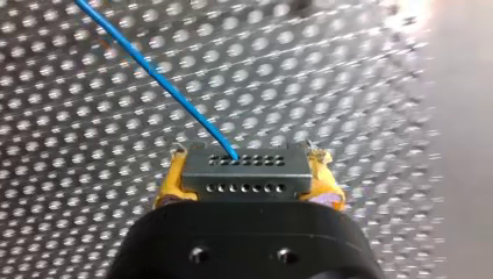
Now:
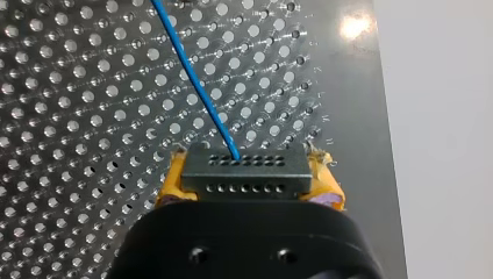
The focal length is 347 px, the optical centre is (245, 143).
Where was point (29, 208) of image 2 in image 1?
[138, 210]
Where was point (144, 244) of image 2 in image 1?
on the gripper
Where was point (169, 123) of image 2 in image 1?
[272, 135]
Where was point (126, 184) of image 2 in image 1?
hidden
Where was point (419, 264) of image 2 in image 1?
out of view
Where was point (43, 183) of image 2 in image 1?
[152, 187]
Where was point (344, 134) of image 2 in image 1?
[450, 148]
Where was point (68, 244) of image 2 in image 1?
hidden
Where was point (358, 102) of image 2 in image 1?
[468, 117]
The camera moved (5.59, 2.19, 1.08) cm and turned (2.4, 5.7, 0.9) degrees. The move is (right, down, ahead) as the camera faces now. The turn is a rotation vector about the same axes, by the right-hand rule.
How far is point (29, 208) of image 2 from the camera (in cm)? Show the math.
Same point in image 1: (138, 210)
Lens distortion: small
With the camera's turn undone = (138, 210) rotated by (-2.4, -5.7, -0.9) degrees = (99, 230)
Parallax in x = 99 - 29 = 70 px
Pixels from centre = 99 - 245 = -146 px
Depth = (focal length * move right - pixels from centre * move ahead) / parallax = (347 * 5.59 - (-146) * 1.08) / 70 = (1939.73 - (-157.68)) / 70 = 2097.41 / 70 = 30.0 cm
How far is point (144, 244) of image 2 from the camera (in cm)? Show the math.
Same point in image 1: it moves with the camera, so can't triangulate
Depth by eye: about 7.7 cm
